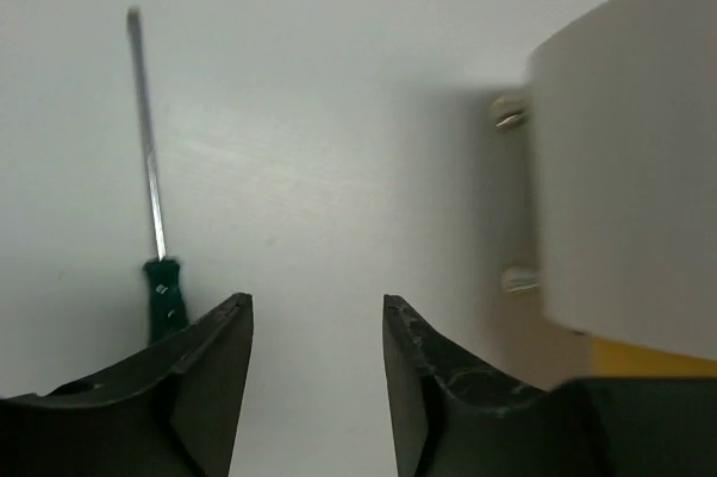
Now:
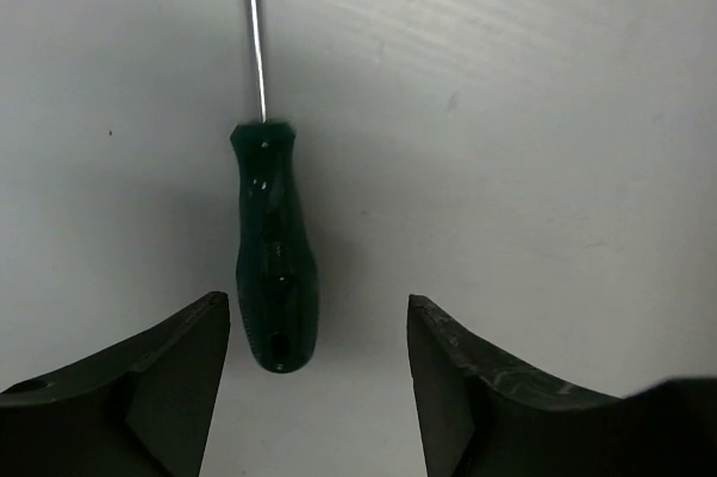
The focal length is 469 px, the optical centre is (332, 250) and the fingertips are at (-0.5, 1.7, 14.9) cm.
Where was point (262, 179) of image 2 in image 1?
[163, 289]
